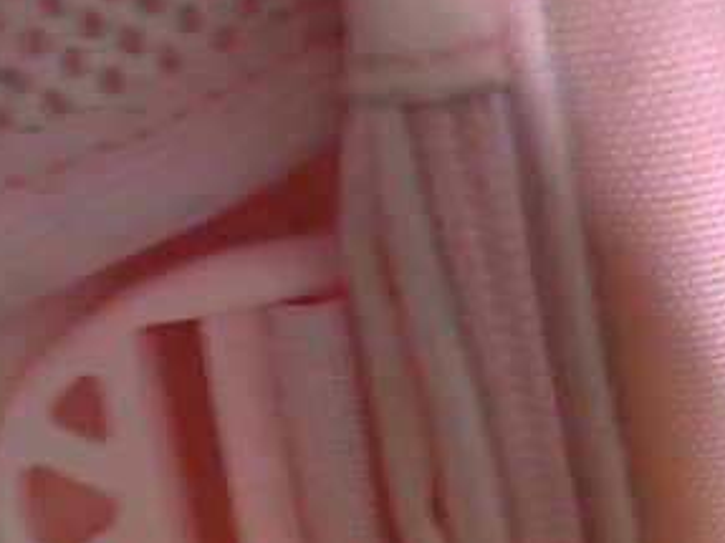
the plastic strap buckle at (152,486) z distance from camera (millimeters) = 84
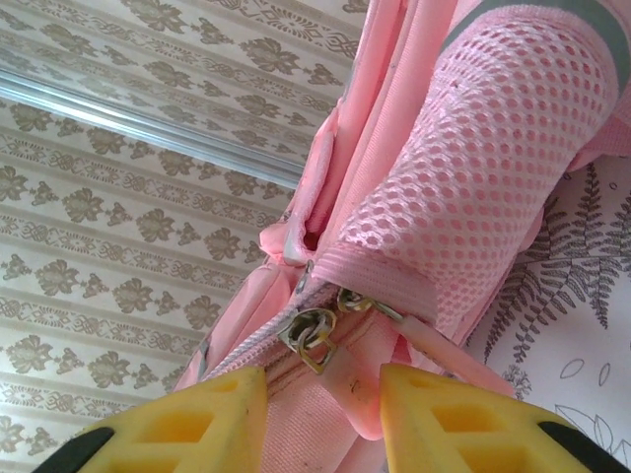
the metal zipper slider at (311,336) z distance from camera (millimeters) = 82
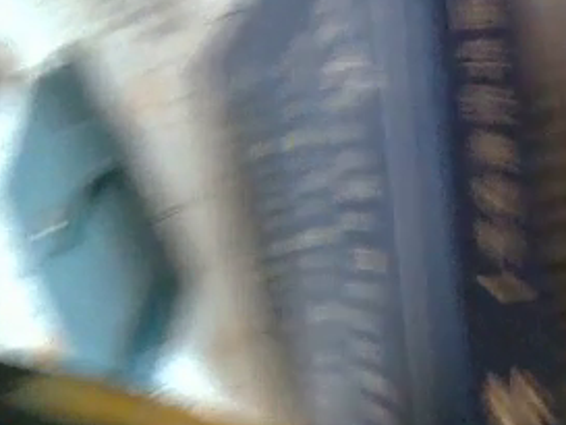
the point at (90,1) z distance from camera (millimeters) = 274
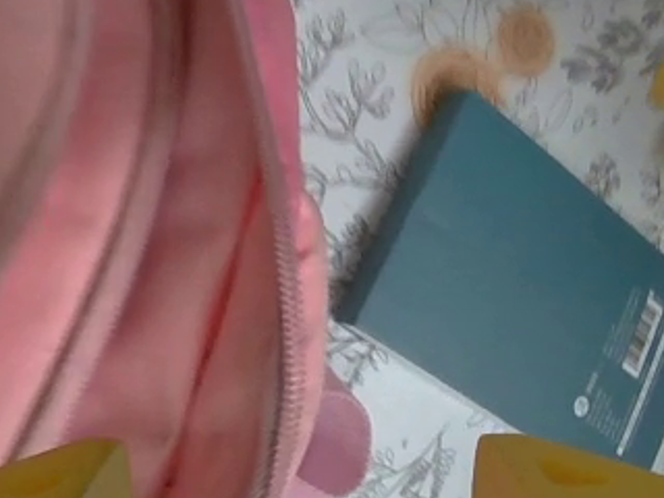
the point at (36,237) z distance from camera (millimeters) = 153
